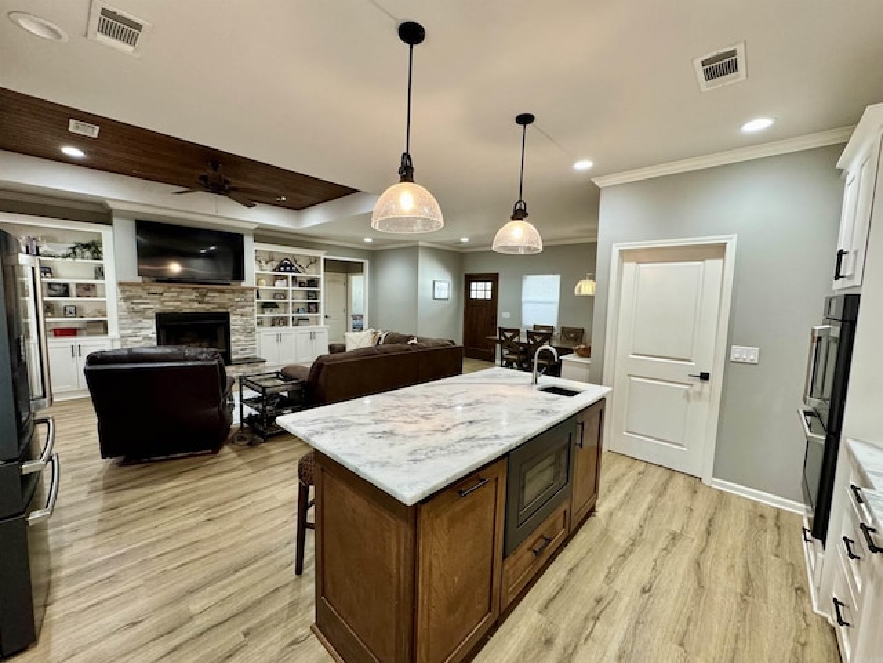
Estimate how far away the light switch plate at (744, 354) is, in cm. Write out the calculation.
Endpoints: (729, 353), (759, 356)
True size ≈ 23.1 cm
Apparent size = √((759 − 729)² + (356 − 353)²) = 30 px
Focal length ≈ 370 px
Depth = focal length × true size / apparent size = 370 × 23.1 / 30 = 284.9 cm
